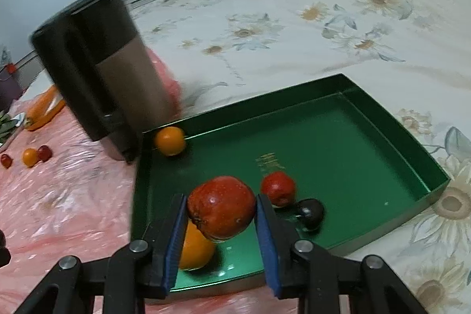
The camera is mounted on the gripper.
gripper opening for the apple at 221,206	0.032 m.
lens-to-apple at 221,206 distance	0.104 m.
